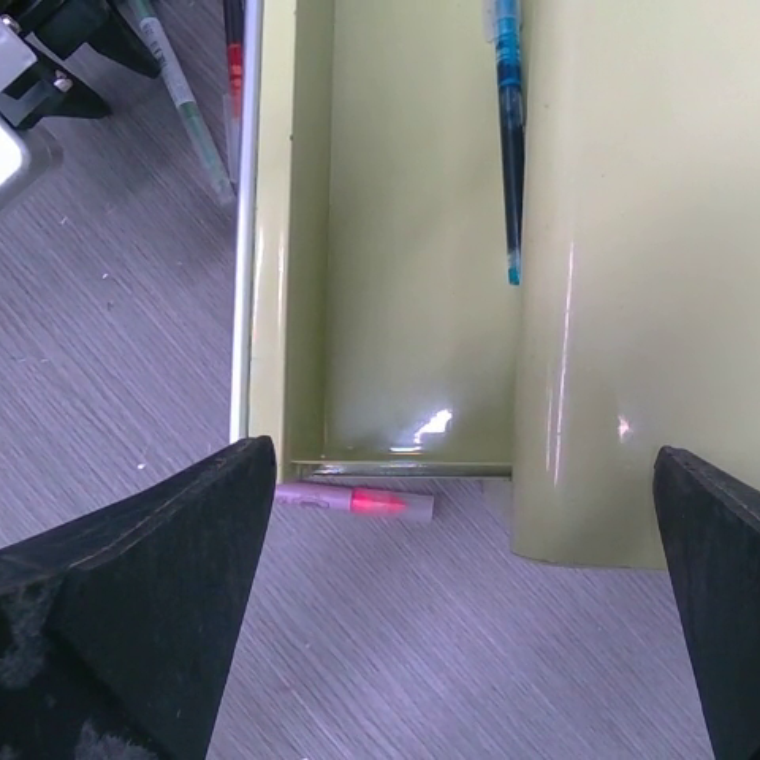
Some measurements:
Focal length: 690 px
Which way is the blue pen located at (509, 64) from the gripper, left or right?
Right
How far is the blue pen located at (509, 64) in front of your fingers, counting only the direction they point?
177 millimetres
